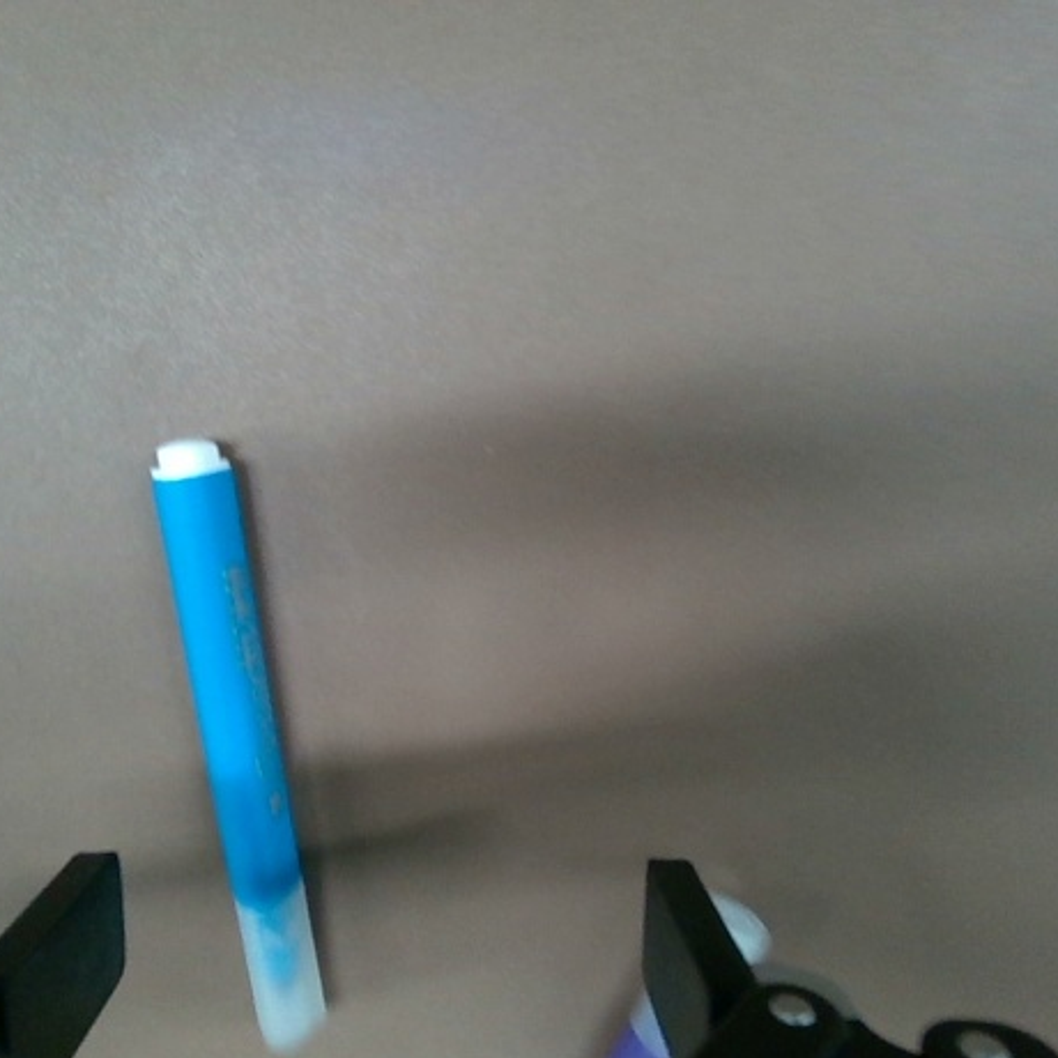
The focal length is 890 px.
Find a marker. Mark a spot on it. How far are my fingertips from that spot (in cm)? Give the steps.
Where the fingertips would meet: pixel (393, 879), depth: about 16.4 cm
Marker: pixel (235, 737), depth: about 18.4 cm
Ahead = object depth - fingertip depth = 18.4 - 16.4 = 2.0 cm
Right of the fingertips: about -3.4 cm
Down from the fingertips: about -2.2 cm
Straight-line distance = sqrt(ahead^2 + right^2 + down^2) = sqrt(2.0^2 + (-3.4)^2 + (-2.2)^2) = 4.5 cm
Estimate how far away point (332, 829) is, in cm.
19.9
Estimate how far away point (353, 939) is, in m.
0.205
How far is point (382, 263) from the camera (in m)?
0.174
